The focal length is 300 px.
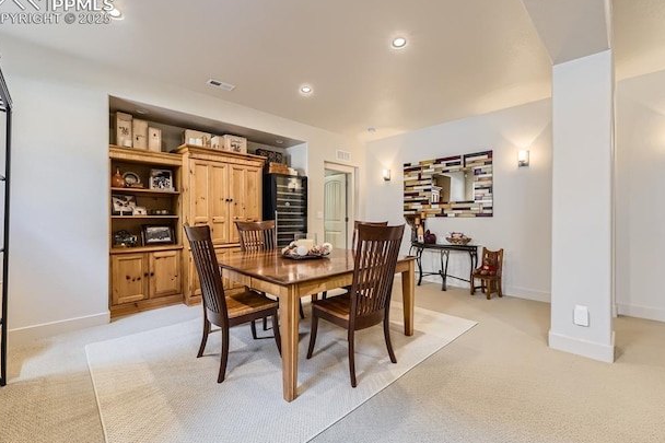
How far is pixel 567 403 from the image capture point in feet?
5.82

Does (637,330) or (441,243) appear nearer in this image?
(637,330)

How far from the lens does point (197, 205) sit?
376cm

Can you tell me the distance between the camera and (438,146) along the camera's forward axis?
4.95 meters

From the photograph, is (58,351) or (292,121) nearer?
(58,351)

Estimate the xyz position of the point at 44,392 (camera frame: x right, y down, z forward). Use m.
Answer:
(-1.78, 1.05, 1.83)

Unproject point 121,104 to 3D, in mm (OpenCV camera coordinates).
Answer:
(-2336, -1299, 3273)

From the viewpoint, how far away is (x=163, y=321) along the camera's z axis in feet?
10.2

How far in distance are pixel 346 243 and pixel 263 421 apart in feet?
15.1

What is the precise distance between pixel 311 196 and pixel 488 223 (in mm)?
2722

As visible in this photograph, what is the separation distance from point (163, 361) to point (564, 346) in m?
3.12

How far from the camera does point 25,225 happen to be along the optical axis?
8.55ft

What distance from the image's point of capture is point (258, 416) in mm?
1627

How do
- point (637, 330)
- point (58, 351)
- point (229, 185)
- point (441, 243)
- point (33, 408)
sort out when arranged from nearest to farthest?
1. point (33, 408)
2. point (58, 351)
3. point (637, 330)
4. point (229, 185)
5. point (441, 243)

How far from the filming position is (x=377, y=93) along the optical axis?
3.68 m

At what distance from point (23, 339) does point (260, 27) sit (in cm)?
336

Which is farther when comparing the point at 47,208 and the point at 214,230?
the point at 214,230

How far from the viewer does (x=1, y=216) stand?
2.44 m

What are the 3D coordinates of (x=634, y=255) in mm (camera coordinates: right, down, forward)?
(3342, 373, 3393)

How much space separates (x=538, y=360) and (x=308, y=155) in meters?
3.93

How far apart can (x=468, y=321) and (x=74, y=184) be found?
4.13 m

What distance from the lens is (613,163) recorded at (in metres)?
2.38

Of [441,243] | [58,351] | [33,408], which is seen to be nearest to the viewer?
[33,408]
